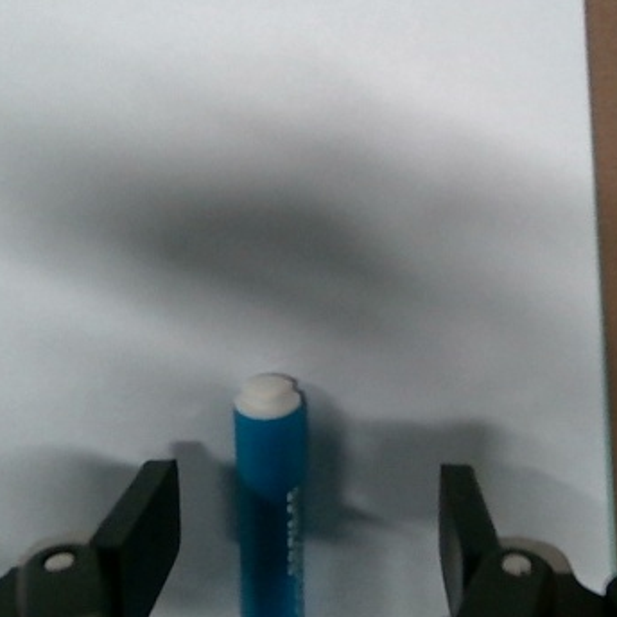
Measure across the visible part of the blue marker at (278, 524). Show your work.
Physical span ≈ 1.5 cm
Endpoints: (237, 524), (302, 524)
Apparent span = 302 − 237 = 65 px
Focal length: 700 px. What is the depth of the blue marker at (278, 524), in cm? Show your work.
Distance from the camera = focal length × physical span / apparent span = 700 × 1.5 / 65 = 16.2 cm
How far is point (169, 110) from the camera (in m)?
0.153
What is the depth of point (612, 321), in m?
0.169
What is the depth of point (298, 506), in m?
0.160
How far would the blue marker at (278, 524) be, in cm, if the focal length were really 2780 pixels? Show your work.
Distance from the camera = focal length × physical span / apparent span = 2780 × 1.5 / 65 = 64.2 cm
